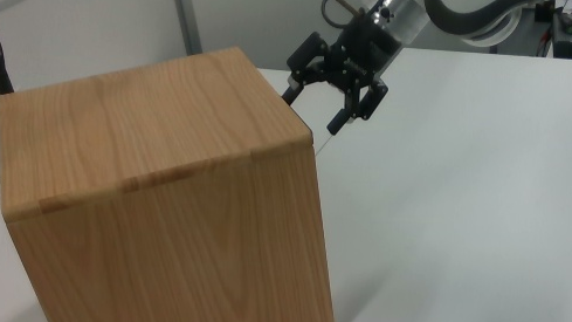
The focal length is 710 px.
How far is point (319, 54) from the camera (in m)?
0.949
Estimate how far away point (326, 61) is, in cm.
96.7
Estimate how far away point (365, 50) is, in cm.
94.6
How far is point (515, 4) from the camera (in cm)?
80.3
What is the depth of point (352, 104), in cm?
102.3
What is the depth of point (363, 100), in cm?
104.9
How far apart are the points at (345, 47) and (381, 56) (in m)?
0.050
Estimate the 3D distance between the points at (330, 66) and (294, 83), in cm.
5.5
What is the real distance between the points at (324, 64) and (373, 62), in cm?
7.2
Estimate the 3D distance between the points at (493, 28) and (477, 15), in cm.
4.8
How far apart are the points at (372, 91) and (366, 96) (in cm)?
1.5
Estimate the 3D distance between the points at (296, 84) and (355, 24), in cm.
11.3
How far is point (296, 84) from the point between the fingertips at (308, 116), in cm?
6.2
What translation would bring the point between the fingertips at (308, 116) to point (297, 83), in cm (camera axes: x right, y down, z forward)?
-1.1, -3.6, -5.1
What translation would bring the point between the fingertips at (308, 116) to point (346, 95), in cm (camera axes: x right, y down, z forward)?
5.5, -3.2, 0.8
